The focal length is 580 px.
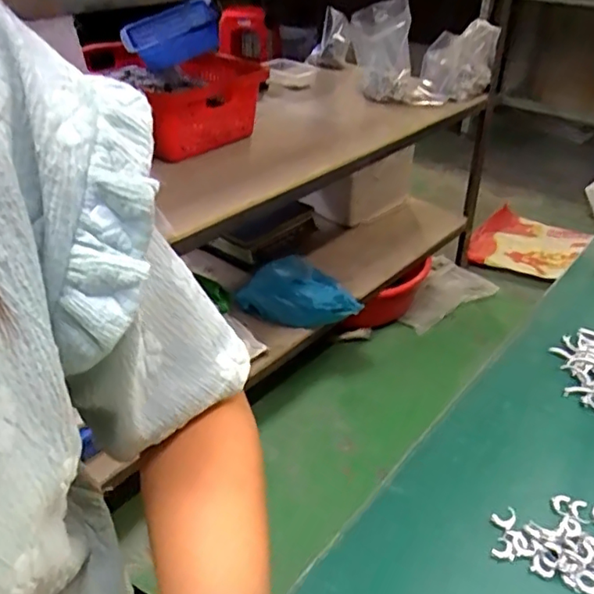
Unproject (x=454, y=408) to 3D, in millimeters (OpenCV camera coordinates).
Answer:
(118, 83, 432)

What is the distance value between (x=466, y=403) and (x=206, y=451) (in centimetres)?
22.1

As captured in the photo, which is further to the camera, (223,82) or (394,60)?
(394,60)

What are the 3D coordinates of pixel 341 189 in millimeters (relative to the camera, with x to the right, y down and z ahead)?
(132, -315, 1695)

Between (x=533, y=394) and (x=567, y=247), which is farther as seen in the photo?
(x=567, y=247)

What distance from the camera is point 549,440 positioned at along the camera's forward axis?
41.5cm

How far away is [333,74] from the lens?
1796 mm

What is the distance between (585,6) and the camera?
6.395 feet

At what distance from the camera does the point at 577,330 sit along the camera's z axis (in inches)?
20.25

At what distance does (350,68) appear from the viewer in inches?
70.02

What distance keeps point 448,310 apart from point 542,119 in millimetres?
1432

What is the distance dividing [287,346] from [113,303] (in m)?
1.148

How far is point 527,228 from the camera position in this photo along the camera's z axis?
2.009m

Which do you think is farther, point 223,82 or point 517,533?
point 223,82

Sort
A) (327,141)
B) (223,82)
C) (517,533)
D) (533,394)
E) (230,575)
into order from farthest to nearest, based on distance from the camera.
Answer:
(327,141), (223,82), (533,394), (517,533), (230,575)

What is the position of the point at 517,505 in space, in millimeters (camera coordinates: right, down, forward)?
(141, 133, 370)

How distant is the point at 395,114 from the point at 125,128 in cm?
125.4

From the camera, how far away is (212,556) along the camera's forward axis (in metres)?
0.284

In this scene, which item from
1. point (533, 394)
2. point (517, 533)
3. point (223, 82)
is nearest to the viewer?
point (517, 533)

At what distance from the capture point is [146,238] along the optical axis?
238 millimetres

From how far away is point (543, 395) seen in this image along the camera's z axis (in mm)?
453

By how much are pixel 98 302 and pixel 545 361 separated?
1.275ft

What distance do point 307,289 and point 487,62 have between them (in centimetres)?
83.2
